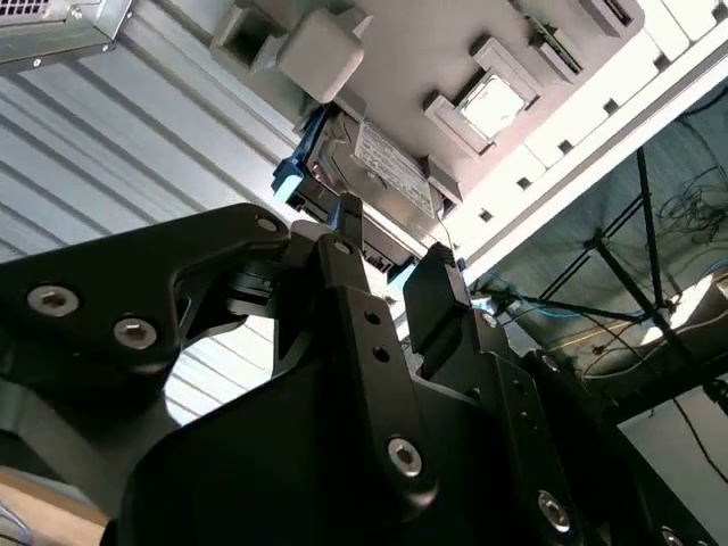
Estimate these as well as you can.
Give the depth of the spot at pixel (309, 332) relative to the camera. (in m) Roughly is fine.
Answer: 0.10 meters
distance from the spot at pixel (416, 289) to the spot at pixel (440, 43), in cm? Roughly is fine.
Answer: 22 centimeters
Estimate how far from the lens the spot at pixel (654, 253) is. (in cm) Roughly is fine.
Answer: 101 centimeters
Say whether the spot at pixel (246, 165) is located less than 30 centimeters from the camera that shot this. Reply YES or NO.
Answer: NO
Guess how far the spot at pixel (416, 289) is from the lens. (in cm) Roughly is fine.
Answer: 15 centimeters
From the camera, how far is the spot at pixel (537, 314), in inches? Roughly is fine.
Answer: 55 inches
